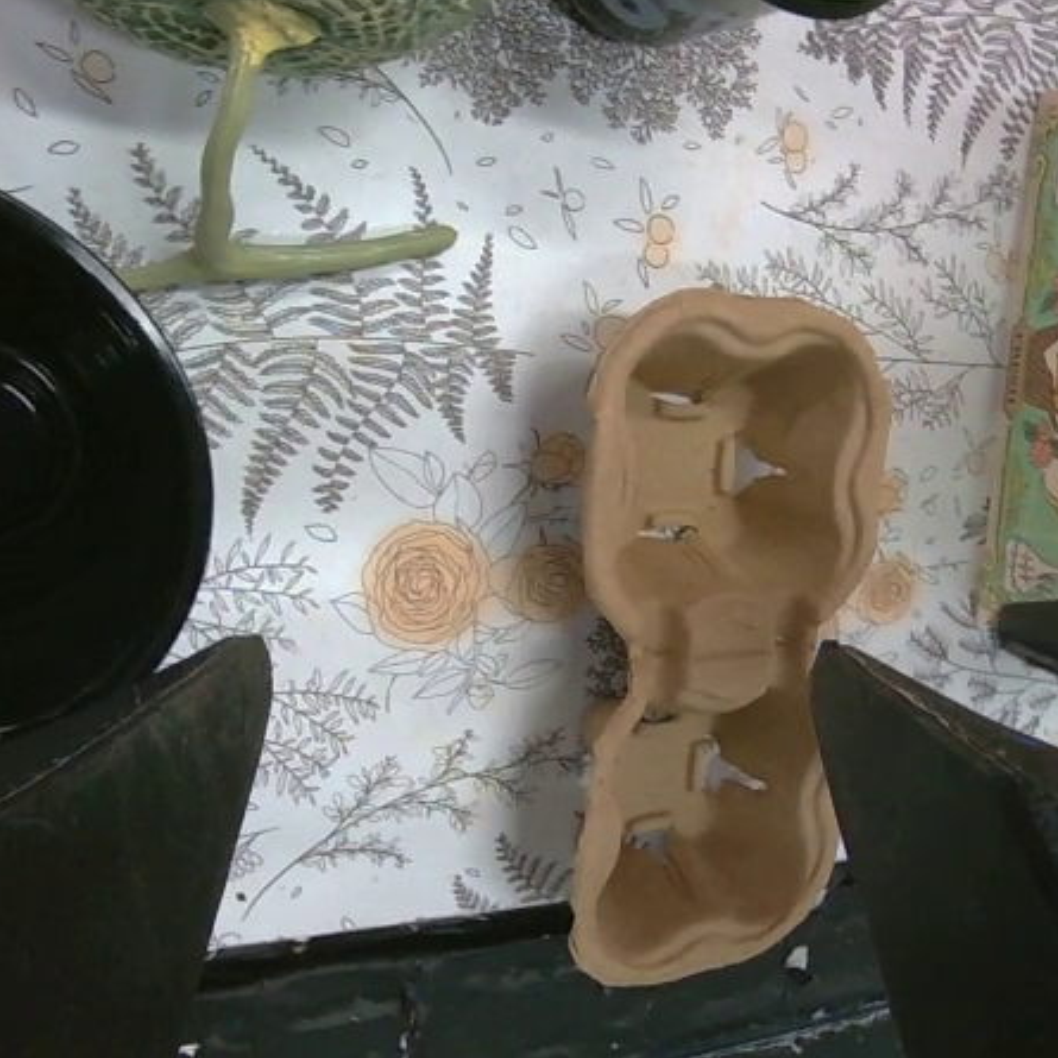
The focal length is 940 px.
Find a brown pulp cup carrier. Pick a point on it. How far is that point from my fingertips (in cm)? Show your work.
Where the fingertips would meet: pixel (541, 666), depth ≈ 14.9 cm
Brown pulp cup carrier: pixel (723, 562), depth ≈ 30.7 cm
Forward = object depth - fingertip depth = 30.7 - 14.9 = 15.8 cm
Right of the fingertips ≈ 5.9 cm
Down from the fingertips ≈ -1.5 cm
Total distance = √(forward² + right² + down²) = √(15.8² + 5.9² + (-1.5)²) = 16.9 cm
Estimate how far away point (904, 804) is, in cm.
11.2
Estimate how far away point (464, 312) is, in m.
0.276
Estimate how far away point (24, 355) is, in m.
0.203
